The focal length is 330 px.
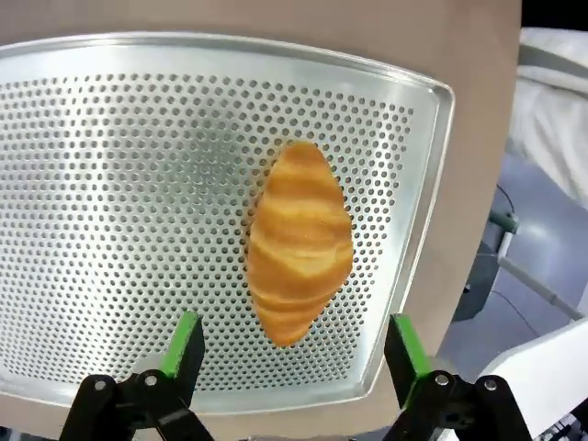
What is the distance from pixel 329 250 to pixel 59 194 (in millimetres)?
181

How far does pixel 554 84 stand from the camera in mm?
246

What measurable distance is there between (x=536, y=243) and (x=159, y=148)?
219.8cm

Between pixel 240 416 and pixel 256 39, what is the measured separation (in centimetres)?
32.9

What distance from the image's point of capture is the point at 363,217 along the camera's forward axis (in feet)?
0.799

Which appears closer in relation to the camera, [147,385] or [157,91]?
[147,385]

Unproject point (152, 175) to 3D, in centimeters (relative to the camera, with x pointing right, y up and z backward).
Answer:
(-9.0, 3.2, -19.5)

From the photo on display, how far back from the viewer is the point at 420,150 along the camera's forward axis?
23.5cm

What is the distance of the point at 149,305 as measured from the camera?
0.226 m

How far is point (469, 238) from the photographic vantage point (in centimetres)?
28.2

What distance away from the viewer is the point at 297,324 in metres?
0.219

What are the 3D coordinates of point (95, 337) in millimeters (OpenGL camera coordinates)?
(-162, -90, -225)

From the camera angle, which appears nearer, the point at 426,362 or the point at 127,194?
the point at 426,362

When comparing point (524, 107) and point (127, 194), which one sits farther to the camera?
point (524, 107)

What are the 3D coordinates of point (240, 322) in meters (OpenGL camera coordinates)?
(-0.043, -0.075, -0.252)

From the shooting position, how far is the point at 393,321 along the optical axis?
0.406ft

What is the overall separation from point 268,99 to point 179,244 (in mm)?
112

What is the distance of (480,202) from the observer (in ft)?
0.885

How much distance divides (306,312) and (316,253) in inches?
1.89

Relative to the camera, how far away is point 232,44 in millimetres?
174

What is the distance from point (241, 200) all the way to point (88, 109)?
0.118 metres

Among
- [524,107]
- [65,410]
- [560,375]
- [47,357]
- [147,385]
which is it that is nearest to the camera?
[147,385]

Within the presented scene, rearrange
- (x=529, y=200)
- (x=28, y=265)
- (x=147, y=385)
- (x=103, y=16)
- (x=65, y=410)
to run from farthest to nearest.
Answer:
(x=529, y=200) → (x=65, y=410) → (x=28, y=265) → (x=103, y=16) → (x=147, y=385)
